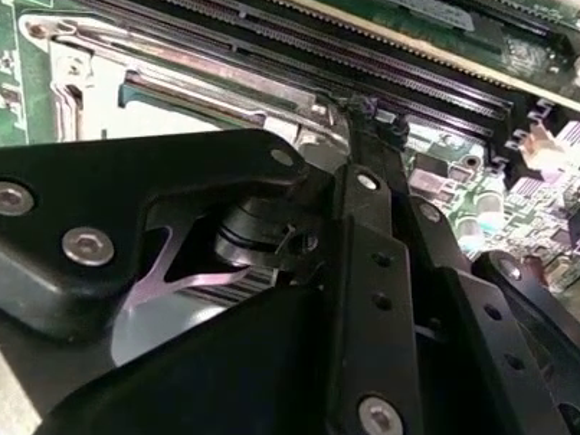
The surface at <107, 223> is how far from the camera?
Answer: Close to 3 inches.
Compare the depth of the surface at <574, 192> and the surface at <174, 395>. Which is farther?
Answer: The surface at <574, 192>, it's more distant.
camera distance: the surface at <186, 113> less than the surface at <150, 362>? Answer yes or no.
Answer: No
